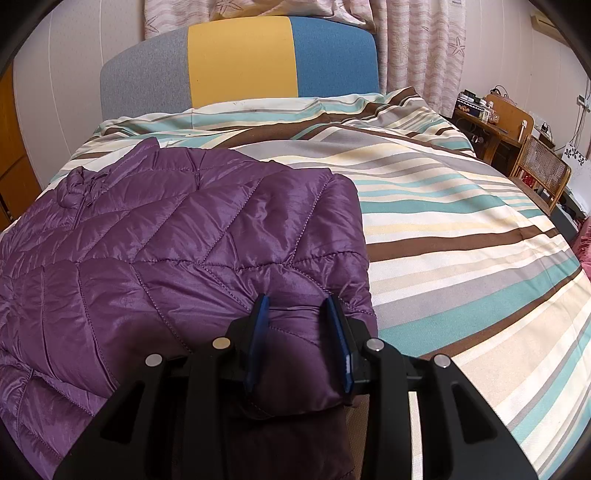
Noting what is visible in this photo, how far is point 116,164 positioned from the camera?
210 mm

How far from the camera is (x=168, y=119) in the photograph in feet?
1.91

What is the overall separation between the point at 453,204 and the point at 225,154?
0.848ft

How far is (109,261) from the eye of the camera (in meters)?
0.12

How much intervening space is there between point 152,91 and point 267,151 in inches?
28.13

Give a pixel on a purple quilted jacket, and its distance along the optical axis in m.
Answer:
[155,236], 0.135 m

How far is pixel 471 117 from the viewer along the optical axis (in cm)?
89.5

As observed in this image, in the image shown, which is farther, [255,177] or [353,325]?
[255,177]

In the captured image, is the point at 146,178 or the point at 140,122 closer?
the point at 146,178

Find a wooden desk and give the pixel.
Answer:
(492, 121)

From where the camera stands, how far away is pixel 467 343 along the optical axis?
4.29 inches

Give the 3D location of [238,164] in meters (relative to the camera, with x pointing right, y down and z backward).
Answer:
(-0.055, -0.081, -0.207)

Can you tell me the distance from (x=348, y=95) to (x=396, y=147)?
0.70m

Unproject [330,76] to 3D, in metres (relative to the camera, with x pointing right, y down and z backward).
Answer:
(0.137, -0.671, -0.707)

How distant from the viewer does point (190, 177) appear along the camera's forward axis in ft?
0.62

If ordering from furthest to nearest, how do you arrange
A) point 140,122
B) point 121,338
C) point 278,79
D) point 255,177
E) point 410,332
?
point 278,79 → point 140,122 → point 255,177 → point 410,332 → point 121,338

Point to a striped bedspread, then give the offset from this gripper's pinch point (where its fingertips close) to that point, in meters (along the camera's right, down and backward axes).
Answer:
(462, 228), offset (0.166, -0.055, -0.055)

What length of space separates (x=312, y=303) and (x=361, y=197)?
5.21 inches

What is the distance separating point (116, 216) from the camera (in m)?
0.15

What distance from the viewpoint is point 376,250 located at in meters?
0.17

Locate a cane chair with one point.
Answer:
(539, 173)
